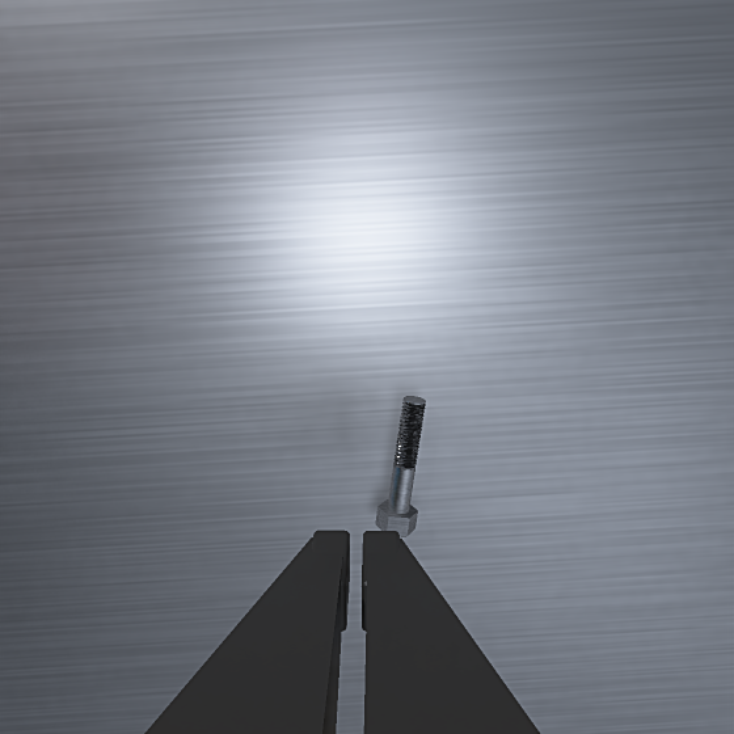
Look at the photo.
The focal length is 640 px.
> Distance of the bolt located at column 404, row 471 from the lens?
Depth: 164 mm.
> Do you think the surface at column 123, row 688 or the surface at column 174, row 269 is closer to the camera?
The surface at column 174, row 269 is closest.
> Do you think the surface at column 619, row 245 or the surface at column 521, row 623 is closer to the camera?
Going with the surface at column 619, row 245.
